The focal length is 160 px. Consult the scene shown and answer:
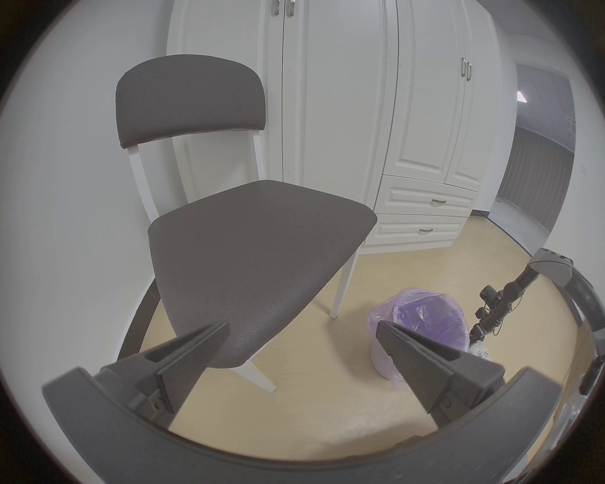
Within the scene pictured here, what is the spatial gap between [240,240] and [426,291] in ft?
1.641

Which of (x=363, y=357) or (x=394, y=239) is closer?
(x=363, y=357)

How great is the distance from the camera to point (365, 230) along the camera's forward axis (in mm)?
273

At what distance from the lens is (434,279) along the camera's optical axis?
2.365 feet

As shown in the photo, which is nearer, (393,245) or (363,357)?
(363,357)

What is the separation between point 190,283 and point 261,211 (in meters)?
0.180

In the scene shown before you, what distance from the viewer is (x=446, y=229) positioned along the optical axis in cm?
82.4

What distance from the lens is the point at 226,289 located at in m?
0.157

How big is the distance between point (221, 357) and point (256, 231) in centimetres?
17.7

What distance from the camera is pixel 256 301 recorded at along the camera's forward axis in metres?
0.149

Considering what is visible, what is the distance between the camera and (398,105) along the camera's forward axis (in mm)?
433

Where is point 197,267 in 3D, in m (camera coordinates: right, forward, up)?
(-0.130, 0.179, -0.031)

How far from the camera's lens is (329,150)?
20.89 inches

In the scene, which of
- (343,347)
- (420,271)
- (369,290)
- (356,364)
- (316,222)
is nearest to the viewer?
(316,222)

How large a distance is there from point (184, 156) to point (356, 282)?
88.2cm

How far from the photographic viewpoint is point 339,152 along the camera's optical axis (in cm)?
53.8

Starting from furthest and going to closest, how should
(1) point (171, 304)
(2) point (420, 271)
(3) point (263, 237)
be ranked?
(2) point (420, 271) → (3) point (263, 237) → (1) point (171, 304)

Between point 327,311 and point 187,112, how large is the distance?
75.0 cm

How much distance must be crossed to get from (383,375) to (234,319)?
53.7cm

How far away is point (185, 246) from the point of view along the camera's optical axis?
0.694ft

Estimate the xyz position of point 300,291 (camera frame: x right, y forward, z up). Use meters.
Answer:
(-0.002, 0.165, -0.051)

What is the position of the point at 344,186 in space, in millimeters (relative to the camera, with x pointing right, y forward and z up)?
(169, 622, 223)
